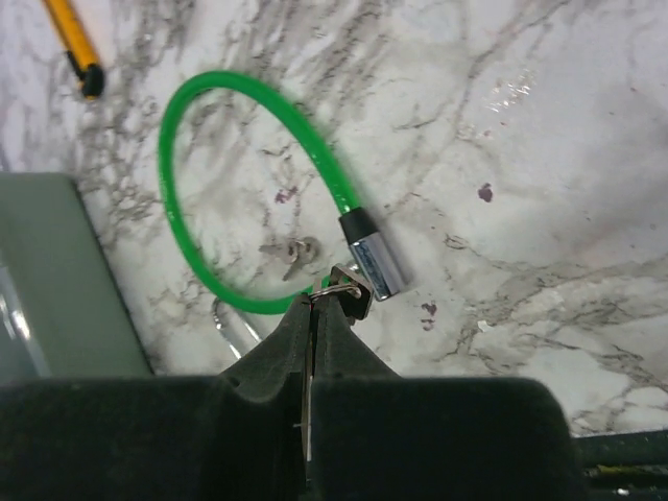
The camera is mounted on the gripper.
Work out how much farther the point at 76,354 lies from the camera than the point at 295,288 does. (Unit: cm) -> 13.3
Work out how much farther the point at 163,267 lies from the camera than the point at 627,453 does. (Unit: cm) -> 23.5
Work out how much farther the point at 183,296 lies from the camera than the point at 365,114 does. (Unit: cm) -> 18.6
